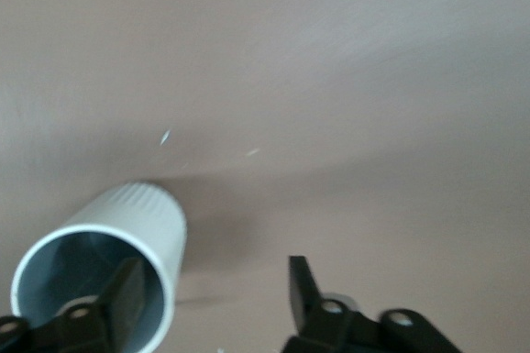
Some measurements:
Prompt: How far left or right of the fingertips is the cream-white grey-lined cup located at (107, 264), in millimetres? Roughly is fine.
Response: left: 84 mm

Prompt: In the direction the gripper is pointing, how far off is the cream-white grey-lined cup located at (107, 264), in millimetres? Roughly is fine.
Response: roughly 91 mm

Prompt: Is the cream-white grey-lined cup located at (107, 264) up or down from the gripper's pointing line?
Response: down

